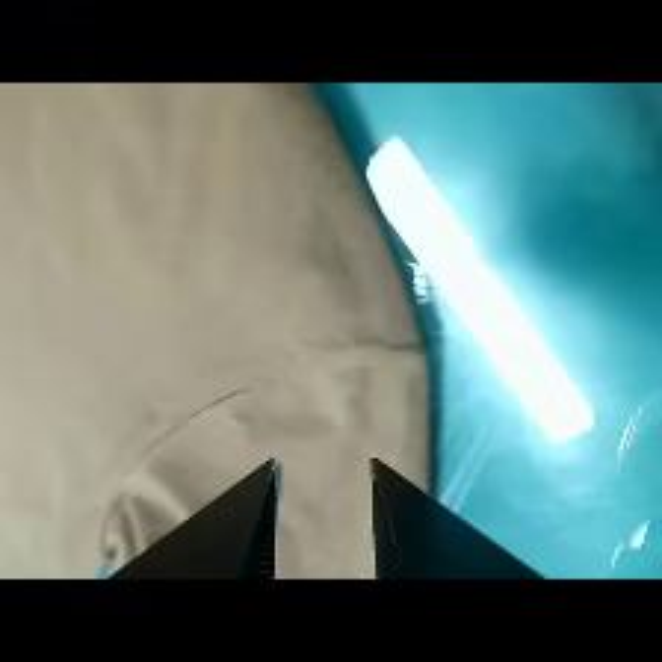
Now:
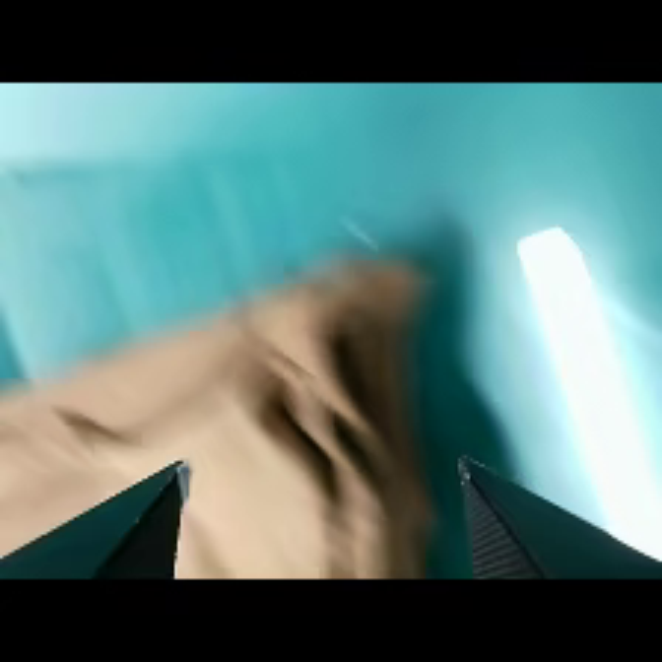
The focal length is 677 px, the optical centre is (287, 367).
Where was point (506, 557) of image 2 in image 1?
on the gripper
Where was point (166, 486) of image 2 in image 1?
on the gripper
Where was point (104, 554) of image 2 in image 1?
on the gripper
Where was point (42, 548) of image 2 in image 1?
on the gripper
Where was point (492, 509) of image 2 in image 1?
on the gripper
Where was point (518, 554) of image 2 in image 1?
on the gripper
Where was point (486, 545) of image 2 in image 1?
on the gripper
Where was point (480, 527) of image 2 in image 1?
on the gripper
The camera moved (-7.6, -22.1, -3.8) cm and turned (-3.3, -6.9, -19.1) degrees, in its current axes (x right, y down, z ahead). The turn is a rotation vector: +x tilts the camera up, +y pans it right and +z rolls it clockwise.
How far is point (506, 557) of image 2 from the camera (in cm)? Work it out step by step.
Same point in image 1: it moves with the camera, so can't triangulate
Depth ≈ 16.0 cm
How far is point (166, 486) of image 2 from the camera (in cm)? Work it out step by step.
Same point in image 1: it moves with the camera, so can't triangulate
Depth ≈ 17.7 cm
